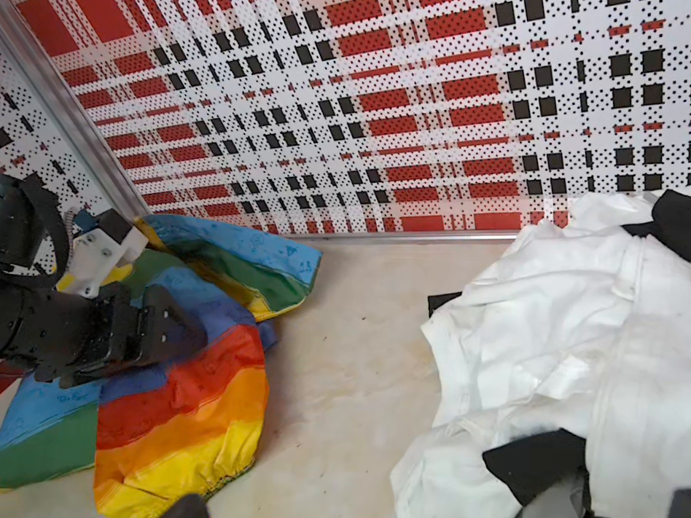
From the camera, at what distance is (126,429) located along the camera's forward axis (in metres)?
0.500

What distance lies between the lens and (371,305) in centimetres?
58.5

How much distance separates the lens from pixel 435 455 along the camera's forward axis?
36.9 centimetres

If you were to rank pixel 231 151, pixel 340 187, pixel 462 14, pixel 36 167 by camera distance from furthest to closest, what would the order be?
pixel 36 167
pixel 231 151
pixel 340 187
pixel 462 14

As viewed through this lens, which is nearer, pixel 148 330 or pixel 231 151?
pixel 148 330

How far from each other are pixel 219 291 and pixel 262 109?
0.866 feet

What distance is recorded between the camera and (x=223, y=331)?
546 mm

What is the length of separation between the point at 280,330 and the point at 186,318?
121 mm

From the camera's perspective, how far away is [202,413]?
0.486m

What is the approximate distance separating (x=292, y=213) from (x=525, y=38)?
45.7 centimetres

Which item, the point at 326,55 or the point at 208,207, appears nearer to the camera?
the point at 326,55

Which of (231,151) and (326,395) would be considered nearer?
(326,395)

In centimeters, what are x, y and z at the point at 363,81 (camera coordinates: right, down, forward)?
(2.7, -20.8, 61.0)

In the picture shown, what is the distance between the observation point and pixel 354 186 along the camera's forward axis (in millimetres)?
728

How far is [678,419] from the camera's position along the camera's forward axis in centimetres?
21.8

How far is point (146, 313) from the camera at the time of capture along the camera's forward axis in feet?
1.581

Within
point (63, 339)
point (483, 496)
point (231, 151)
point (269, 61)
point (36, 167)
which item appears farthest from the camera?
point (36, 167)

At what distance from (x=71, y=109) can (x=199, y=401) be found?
23.06 inches

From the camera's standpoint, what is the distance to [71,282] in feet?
1.720

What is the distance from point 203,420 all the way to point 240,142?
0.420 meters

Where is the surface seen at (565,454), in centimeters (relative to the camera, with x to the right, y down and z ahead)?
(12.3, 10.2, 25.5)

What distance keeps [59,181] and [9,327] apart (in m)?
0.518

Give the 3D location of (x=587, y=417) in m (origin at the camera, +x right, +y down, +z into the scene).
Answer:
(0.132, 0.081, 0.248)
